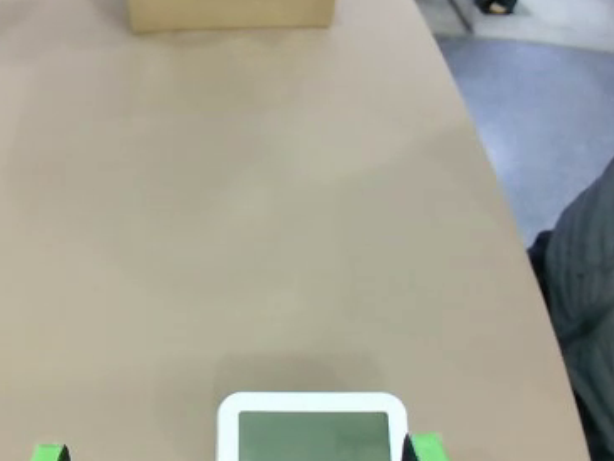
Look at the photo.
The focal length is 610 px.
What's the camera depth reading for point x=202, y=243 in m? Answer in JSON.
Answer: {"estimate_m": 0.537}
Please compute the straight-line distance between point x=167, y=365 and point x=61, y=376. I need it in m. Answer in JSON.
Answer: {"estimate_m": 0.087}
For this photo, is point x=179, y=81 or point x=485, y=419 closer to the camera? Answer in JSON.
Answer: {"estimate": "point x=485, y=419"}
